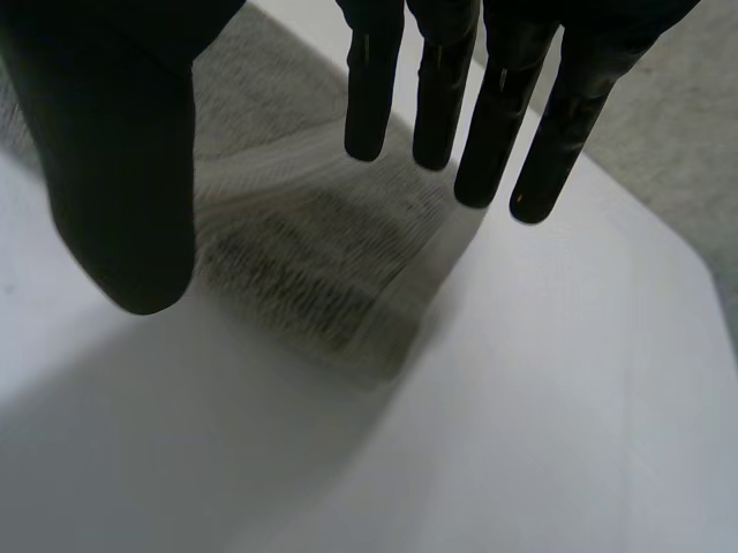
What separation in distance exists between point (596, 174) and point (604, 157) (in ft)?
0.148

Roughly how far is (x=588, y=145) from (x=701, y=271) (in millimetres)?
200

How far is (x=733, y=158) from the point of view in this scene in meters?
0.514

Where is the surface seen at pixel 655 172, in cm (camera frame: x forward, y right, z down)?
(55.6, 35.9, -12.4)

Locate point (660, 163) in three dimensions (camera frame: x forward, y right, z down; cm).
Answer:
(54.9, 36.0, -13.4)

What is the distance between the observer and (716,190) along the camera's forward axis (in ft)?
1.756

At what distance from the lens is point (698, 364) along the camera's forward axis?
0.352 meters

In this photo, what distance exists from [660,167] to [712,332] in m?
0.231

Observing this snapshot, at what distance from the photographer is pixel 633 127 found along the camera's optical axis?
546 millimetres

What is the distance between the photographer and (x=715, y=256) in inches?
22.28

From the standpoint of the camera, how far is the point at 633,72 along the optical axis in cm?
52.2

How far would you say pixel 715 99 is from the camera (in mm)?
498

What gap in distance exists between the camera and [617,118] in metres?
0.549

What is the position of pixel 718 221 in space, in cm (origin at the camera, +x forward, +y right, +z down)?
(54.7, 43.1, -6.2)

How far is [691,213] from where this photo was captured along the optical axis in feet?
1.828
